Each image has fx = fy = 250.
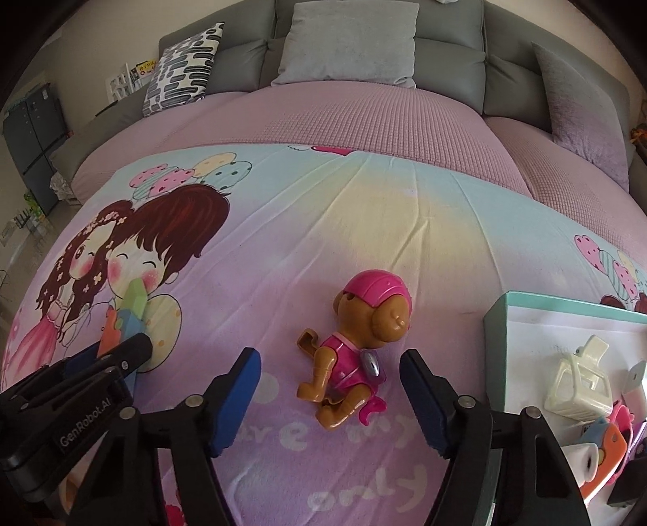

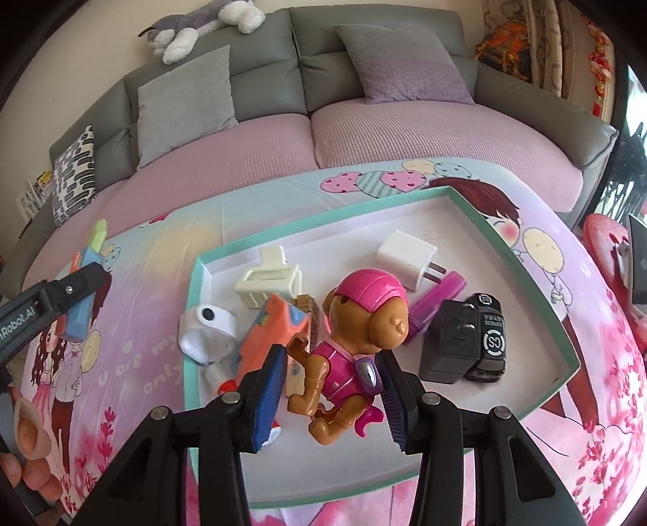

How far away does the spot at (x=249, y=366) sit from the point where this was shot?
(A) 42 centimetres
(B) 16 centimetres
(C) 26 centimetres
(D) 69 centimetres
(B)
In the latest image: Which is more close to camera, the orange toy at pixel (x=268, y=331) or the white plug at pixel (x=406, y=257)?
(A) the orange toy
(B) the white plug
(A)
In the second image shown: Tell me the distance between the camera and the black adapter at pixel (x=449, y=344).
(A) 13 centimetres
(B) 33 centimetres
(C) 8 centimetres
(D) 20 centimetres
(A)
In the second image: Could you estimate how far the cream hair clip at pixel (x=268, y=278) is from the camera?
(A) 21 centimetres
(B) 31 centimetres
(A)
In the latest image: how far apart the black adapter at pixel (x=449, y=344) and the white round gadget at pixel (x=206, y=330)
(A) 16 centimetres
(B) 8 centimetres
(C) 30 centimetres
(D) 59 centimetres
(A)
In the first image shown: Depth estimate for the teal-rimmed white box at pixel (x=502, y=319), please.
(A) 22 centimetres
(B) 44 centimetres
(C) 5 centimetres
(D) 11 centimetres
(D)
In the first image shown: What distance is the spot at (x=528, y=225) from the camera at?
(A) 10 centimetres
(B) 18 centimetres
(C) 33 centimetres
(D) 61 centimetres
(B)
